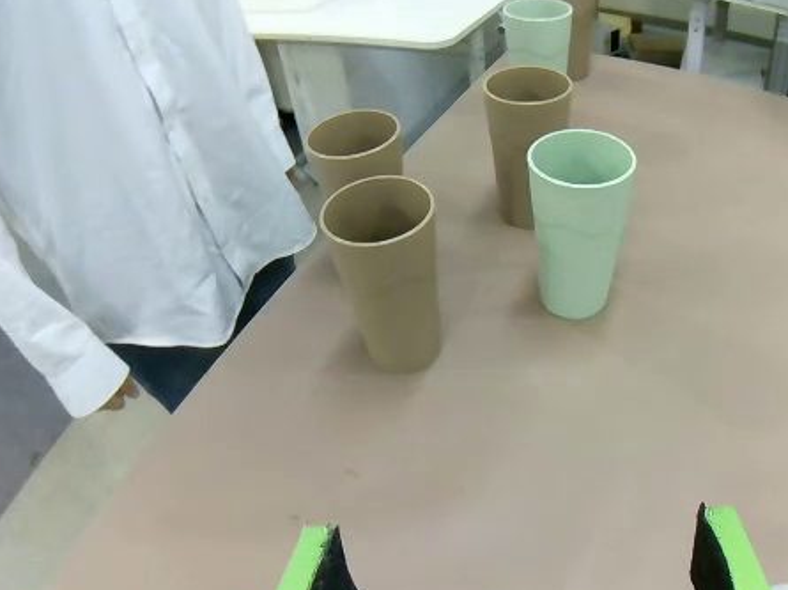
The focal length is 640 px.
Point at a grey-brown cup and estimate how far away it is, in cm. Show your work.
Position in the image: (376, 222)
Endpoints: (376, 178), (385, 371)
Size in the image = √((385 − 376)² + (371 − 178)²) = 193 px
Actual size ≈ 16.9 cm
Depth = focal length × actual size / size in the image = 640 × 16.9 / 193 = 56.0 cm
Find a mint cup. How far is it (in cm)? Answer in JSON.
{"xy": [585, 218], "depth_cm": 50.2}
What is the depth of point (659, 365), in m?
0.559
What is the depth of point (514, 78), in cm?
63.8
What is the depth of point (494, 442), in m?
0.521
